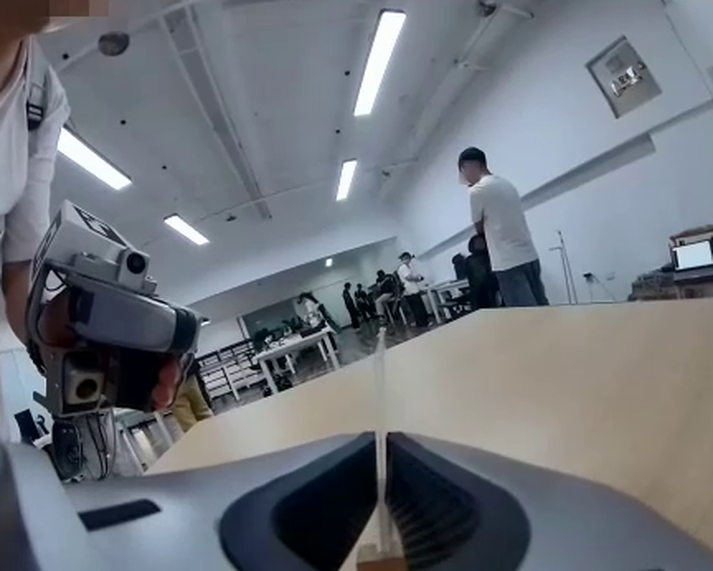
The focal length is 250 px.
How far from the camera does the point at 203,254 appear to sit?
5.285 m

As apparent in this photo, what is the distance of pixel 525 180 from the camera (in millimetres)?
2408

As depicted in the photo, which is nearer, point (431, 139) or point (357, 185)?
point (431, 139)

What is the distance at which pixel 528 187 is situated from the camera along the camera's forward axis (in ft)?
7.869

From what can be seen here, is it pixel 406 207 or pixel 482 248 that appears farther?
pixel 406 207

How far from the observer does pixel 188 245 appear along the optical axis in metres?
5.222

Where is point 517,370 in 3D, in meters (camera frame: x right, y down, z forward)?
(0.250, 0.129, 0.324)

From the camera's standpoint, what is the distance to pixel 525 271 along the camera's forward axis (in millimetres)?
1471

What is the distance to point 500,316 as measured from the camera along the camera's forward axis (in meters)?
0.648

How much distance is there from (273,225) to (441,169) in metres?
3.715

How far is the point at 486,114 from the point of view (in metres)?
2.542

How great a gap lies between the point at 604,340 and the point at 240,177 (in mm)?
4582

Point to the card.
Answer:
(378, 408)

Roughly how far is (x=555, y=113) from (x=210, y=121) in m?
3.640

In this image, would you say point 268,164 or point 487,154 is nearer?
point 487,154

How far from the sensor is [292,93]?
8.634 feet

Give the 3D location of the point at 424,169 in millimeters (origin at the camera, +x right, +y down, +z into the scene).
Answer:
(1193, -2123, 4223)

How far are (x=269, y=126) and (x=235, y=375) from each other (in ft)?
16.225
